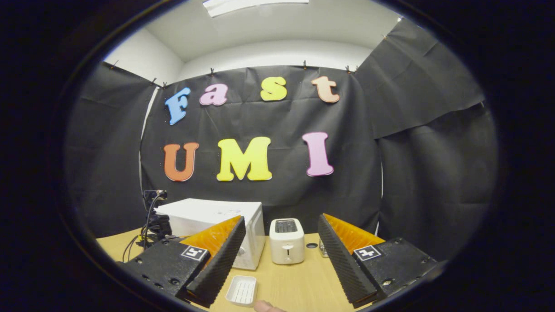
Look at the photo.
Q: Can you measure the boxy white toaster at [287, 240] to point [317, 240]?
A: 35.1 cm
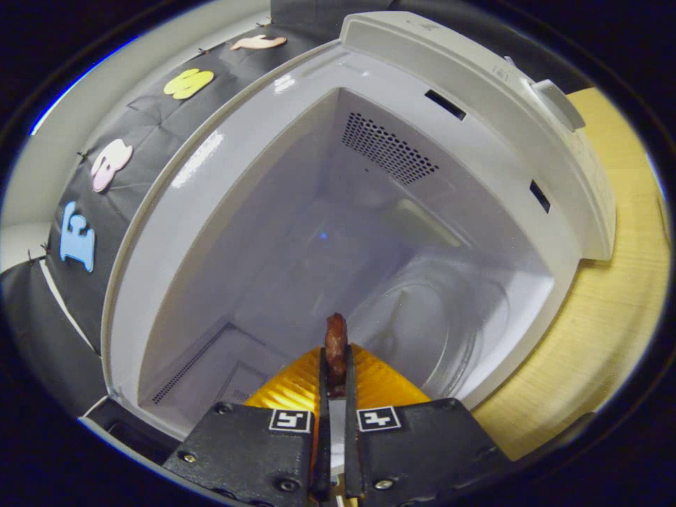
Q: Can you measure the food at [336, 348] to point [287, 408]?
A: 5.7 cm
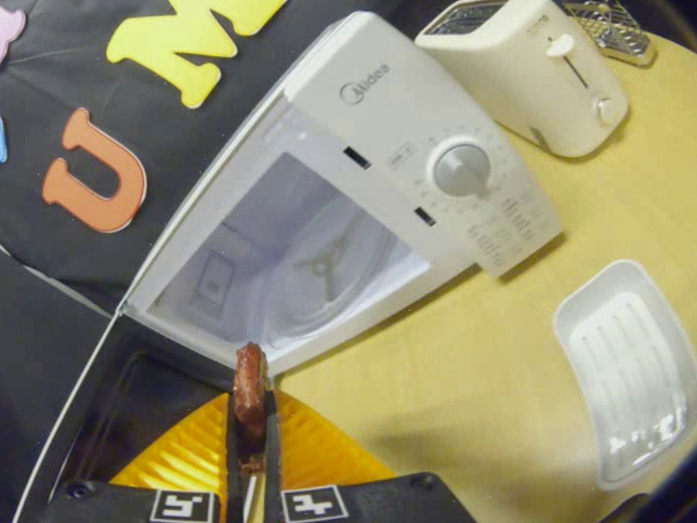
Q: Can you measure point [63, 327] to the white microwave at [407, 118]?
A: 115.4 cm
